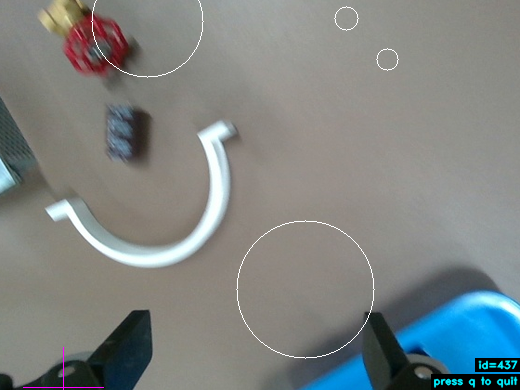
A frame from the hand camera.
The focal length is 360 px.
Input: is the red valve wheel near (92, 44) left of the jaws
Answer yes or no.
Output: Yes.
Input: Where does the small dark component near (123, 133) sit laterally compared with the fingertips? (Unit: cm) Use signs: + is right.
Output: -12.6
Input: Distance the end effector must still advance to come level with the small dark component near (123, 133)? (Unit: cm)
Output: 15.8
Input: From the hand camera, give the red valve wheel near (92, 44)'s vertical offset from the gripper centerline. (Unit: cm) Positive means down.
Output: -17.2
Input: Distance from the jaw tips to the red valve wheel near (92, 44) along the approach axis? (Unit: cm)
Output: 14.0
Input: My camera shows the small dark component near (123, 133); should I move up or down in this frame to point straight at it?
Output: up
